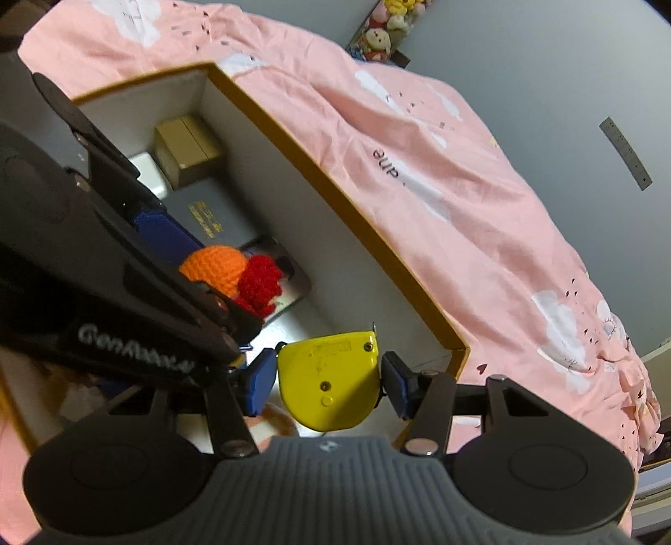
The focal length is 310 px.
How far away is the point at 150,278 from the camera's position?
62 mm

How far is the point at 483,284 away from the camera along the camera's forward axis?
1.154 feet

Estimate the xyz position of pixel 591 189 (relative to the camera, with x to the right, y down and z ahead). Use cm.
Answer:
(141.0, -50.7, 120.0)

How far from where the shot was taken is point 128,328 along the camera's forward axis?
0.156 ft

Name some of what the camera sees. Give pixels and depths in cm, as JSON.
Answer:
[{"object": "yellow tape measure", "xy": [331, 387], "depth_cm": 13.9}]

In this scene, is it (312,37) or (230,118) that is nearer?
(230,118)

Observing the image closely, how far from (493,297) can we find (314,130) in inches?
11.82

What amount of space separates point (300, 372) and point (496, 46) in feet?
6.42

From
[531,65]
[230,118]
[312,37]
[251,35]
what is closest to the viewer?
[230,118]

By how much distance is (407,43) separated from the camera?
58.61 inches

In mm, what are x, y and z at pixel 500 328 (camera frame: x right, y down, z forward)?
(212, 57, 347)

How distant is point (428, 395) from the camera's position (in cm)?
8.1

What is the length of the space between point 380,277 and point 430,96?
0.73 meters

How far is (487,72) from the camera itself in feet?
4.29

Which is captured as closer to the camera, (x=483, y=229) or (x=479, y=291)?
(x=479, y=291)

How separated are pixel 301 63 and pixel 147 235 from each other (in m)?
0.42

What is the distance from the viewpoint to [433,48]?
4.648 ft

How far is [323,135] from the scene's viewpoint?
34.4cm
